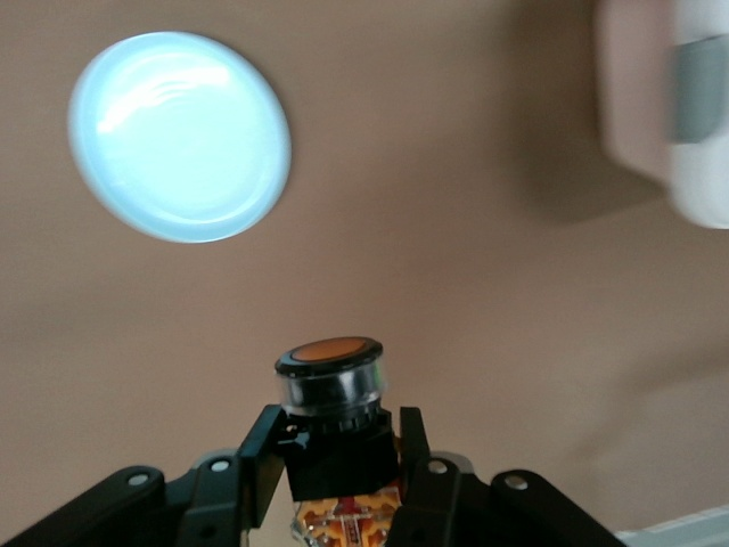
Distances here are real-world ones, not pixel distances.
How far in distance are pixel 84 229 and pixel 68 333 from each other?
129mm

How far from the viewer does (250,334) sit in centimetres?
51.3

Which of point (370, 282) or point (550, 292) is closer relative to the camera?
point (370, 282)

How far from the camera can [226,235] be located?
443 mm

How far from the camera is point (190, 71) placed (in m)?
0.382

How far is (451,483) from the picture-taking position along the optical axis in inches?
4.37

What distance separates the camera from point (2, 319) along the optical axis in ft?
1.548

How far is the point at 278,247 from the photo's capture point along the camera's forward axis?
1.545ft

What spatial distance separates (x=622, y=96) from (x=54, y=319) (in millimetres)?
610

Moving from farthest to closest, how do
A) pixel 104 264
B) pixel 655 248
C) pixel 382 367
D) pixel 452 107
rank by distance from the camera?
pixel 655 248
pixel 104 264
pixel 452 107
pixel 382 367

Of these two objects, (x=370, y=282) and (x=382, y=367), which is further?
(x=370, y=282)

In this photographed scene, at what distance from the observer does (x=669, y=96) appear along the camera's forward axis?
0.297m

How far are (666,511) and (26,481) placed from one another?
980 mm

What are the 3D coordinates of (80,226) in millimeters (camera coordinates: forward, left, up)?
(438, 288, 52)

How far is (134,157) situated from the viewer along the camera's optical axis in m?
0.410

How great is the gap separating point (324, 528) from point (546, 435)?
1.949 ft

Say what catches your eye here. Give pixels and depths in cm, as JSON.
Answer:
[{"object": "orange switch", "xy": [334, 388], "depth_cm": 12.8}, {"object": "box", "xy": [638, 103], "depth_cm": 36.0}]

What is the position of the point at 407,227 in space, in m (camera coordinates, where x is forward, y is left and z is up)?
(0.477, -0.042, 0.055)
